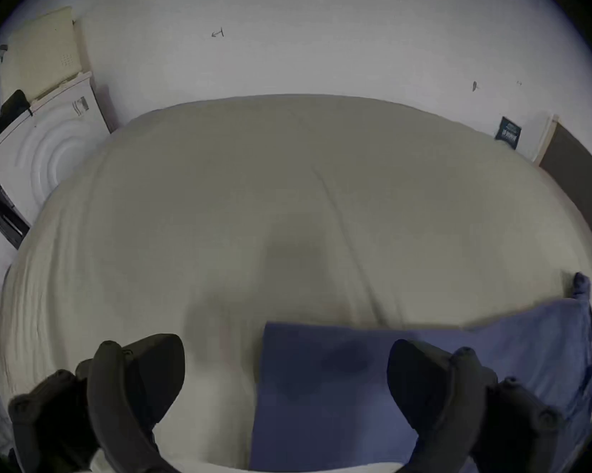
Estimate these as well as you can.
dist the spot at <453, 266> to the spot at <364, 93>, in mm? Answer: 709mm
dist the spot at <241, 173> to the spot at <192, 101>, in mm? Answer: 706mm
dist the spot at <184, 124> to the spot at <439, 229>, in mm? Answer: 555mm
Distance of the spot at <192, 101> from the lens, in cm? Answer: 63.1cm
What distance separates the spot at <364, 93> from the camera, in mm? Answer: 590mm
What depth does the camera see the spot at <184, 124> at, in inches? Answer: 16.0in
